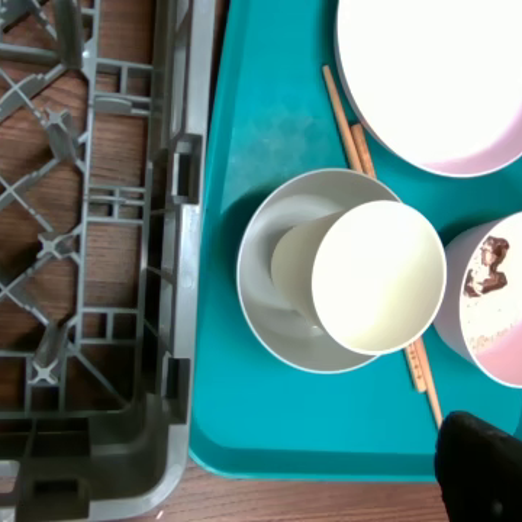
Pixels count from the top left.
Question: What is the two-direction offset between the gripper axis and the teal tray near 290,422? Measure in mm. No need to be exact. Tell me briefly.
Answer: Go 54mm to the right and 170mm down.

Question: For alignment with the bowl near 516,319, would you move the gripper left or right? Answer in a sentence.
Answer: Compared with the jaws, the bowl near 516,319 is off to the right.

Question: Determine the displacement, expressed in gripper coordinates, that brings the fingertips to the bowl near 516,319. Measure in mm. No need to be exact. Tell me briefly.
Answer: Move the gripper 227mm to the right, 120mm down and 224mm forward.

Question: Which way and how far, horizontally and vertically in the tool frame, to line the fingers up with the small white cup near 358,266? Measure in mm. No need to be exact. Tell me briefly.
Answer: Go 73mm to the right and 32mm down.

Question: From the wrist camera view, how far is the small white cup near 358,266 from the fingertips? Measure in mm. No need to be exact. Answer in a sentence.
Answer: From the fingertips, the distance to the small white cup near 358,266 comes to 159mm.

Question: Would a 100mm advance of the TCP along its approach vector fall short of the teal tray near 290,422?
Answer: Yes.

